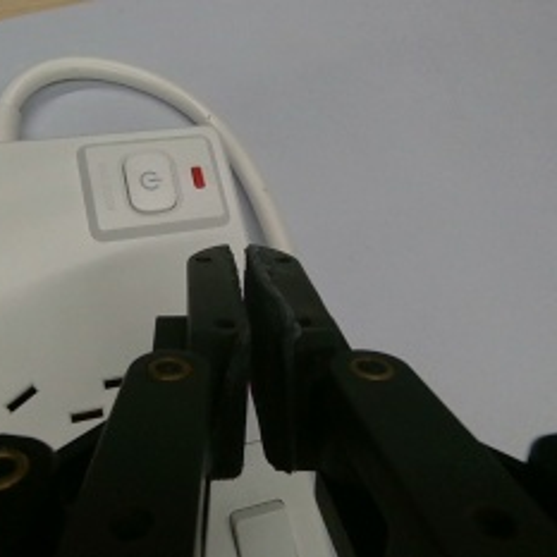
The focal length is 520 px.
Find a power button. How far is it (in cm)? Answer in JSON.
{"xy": [149, 170], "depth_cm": 14.4}
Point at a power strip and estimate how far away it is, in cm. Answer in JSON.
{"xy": [68, 221], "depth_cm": 13.7}
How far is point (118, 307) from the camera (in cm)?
13.3
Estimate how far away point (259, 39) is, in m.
0.199
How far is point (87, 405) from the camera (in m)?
0.124
